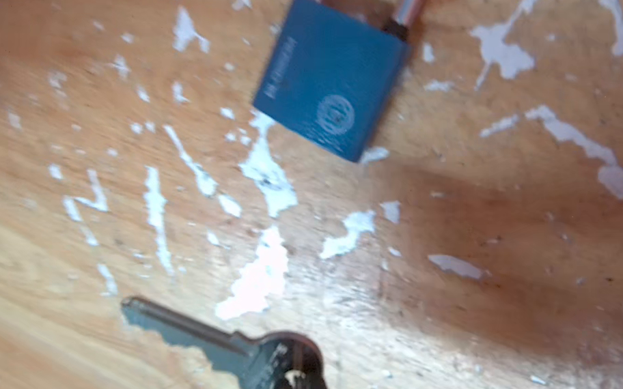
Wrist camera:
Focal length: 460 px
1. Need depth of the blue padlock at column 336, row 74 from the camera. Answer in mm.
About 126 millimetres
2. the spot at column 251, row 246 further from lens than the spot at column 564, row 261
Yes
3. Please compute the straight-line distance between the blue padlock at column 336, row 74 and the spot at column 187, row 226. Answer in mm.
About 80 millimetres
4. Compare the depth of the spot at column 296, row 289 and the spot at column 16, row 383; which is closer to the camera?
The spot at column 296, row 289
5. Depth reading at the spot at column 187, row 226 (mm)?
About 170 millimetres
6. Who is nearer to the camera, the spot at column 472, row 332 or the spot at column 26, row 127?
The spot at column 472, row 332
